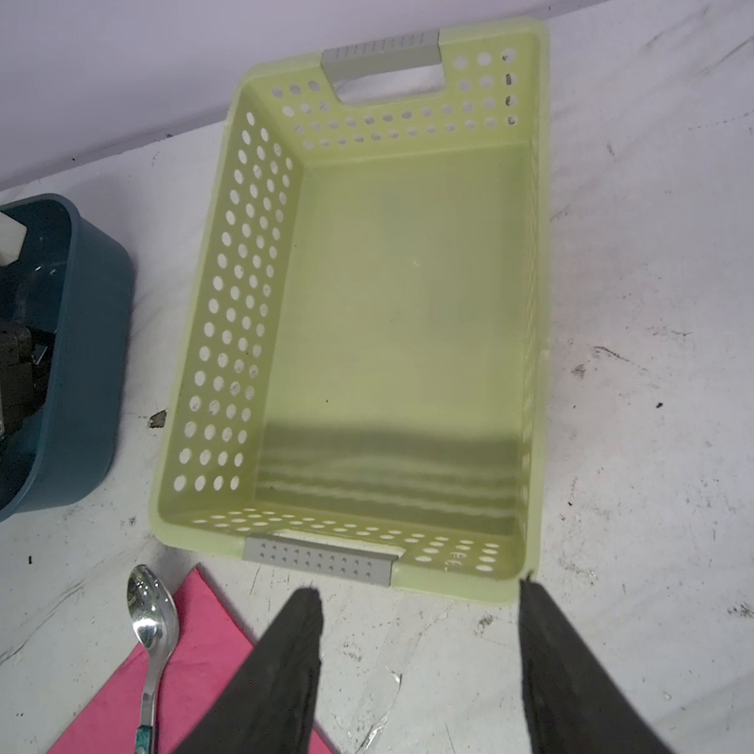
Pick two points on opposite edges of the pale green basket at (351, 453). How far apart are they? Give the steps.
Actual size ≈ 29.5 cm
Edges: (337, 575), (426, 33)
Apparent size = √((426 − 337)² + (575 − 33)²) = 549 px
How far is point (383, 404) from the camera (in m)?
0.300
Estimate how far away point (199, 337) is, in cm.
26.3
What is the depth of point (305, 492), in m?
0.301
